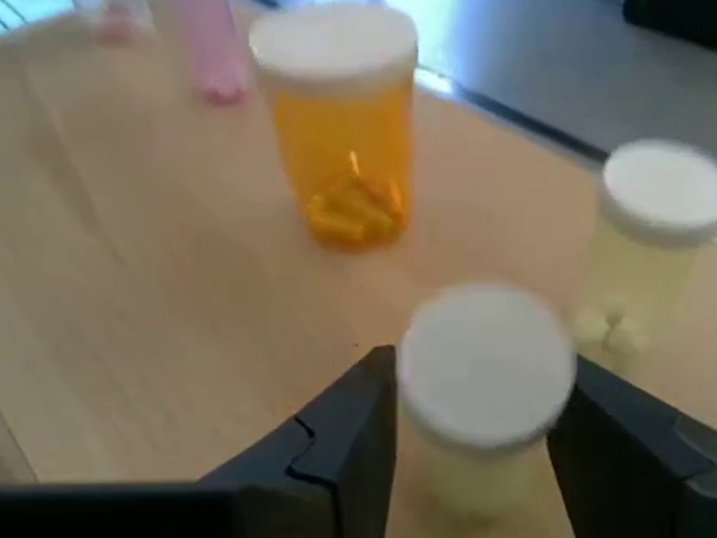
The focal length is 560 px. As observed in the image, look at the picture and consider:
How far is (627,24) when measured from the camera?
90.32 inches

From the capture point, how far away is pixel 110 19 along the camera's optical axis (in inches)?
12.00

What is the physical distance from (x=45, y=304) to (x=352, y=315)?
0.095 metres

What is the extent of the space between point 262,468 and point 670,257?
9.0 cm

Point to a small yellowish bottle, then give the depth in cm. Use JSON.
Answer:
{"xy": [485, 390], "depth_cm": 8.5}

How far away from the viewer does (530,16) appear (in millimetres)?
2396

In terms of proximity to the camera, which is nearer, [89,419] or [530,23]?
[89,419]

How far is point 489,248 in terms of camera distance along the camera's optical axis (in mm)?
185

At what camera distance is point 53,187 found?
22.7cm

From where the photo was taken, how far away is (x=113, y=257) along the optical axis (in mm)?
196

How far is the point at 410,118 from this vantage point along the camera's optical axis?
0.538 ft

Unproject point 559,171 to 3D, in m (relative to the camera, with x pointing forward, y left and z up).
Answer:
(0.208, -0.078, 0.038)

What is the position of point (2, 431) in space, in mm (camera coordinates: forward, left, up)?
(322, 193, -89)

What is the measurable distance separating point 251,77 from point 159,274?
4.96 inches

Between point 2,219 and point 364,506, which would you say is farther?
point 2,219

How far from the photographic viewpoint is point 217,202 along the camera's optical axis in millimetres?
215

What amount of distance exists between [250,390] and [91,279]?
0.071 m
